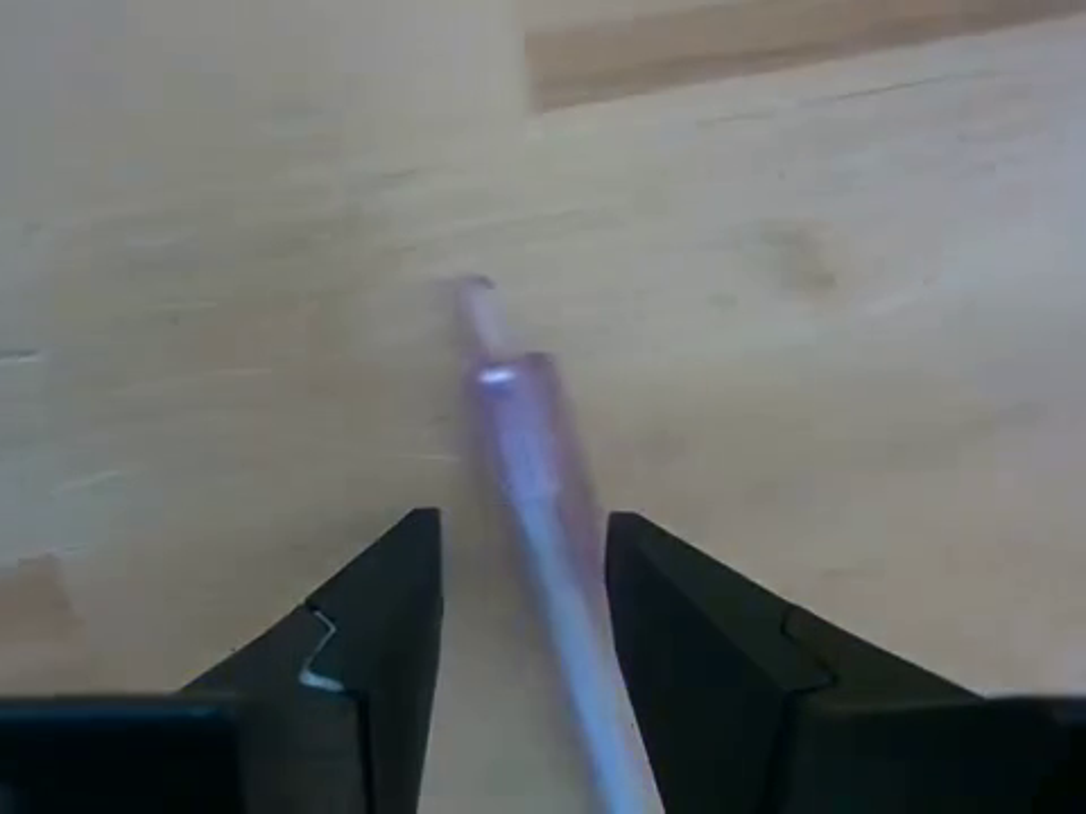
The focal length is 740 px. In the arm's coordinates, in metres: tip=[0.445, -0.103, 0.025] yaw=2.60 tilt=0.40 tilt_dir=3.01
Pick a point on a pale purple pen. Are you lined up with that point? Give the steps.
Pale purple pen: pixel (521, 455)
Spot straight below the gripper: (469, 497)
Offset right in the image: about 0.009 m
Offset up in the image: about 0.007 m
Image right, in the arm's axes = (cos(yaw), sin(yaw)) = (cos(2.60), sin(2.60)) = (-0.857, 0.516)
Image up, in the arm's axes = (-sin(yaw), cos(yaw)) = (-0.516, -0.857)
Move = offset right * image right + offset up * image up = 0.009 * (-0.857, 0.516) + 0.007 * (-0.516, -0.857) = (-0.011, -0.001) m
Target = tip + move = (0.445, -0.103) + (-0.011, -0.001) = (0.434, -0.104) m
Length of the move = sqrt((-0.011)^2 + (-0.001)^2) = 0.011 m
Lined up (within 0.02 m)? 0.011 < 0.02, so yes
